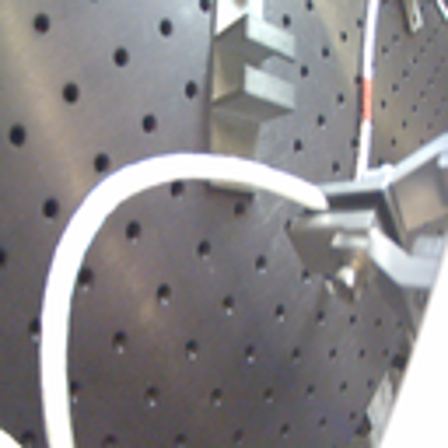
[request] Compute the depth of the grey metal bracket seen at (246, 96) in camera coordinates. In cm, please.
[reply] 14.9 cm.
